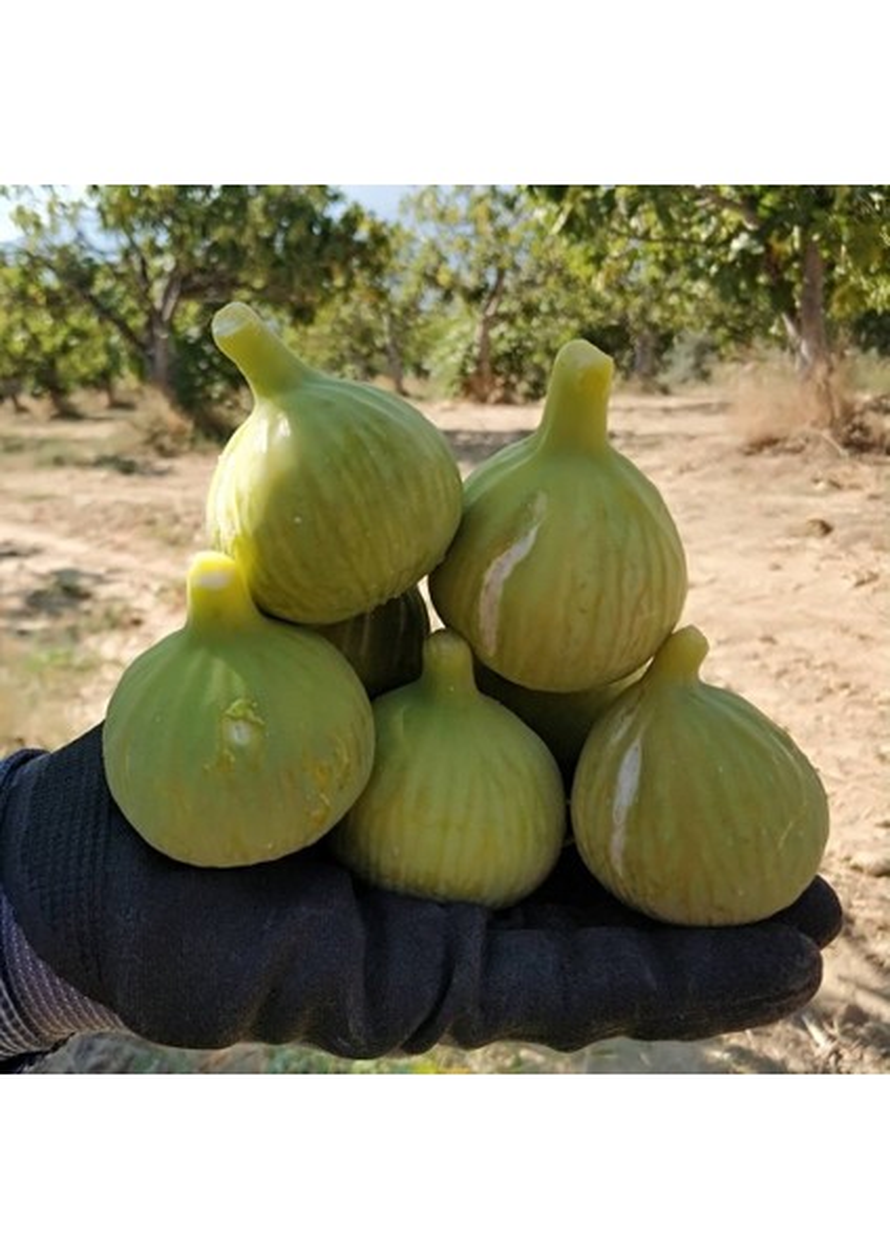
* **depth of the green fig at pixel (563, 546):** 14.1 inches
* **depth at the fig stem at pixel (578, 399):** 14.6 inches
* **the glove finger at pixel (637, 983) distance from lens:** 14.6 inches
* **depth reading for the surface at (475, 913):** 14.5 inches
* **distance camera to the surface at (359, 506):** 13.8 inches
* **3D dist the fig stem at pixel (578, 399) to the surface at (475, 913):** 4.0 inches
* **the surface at (57, 945) depth estimate:** 14.7 inches
* **the surface at (422, 733) range from camera:** 14.6 inches
